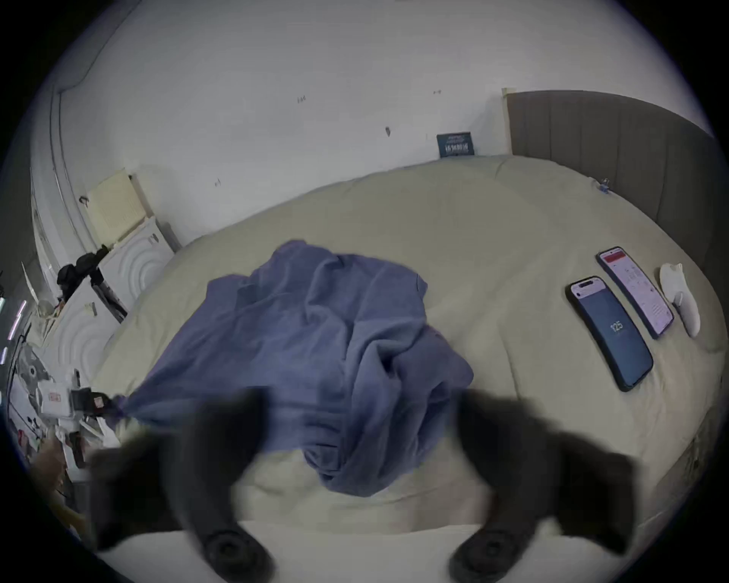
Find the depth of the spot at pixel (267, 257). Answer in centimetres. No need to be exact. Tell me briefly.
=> Measured from the camera, the spot at pixel (267, 257) is 47 cm away.
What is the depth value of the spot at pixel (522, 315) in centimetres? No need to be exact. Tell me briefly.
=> From the lens, the spot at pixel (522, 315) is about 19 cm away.
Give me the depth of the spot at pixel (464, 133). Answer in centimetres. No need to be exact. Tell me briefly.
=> From the viewpoint of this photo, the spot at pixel (464, 133) is 78 cm away.
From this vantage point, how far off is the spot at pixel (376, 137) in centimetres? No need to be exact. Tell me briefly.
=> The spot at pixel (376, 137) sits 84 cm from the camera.
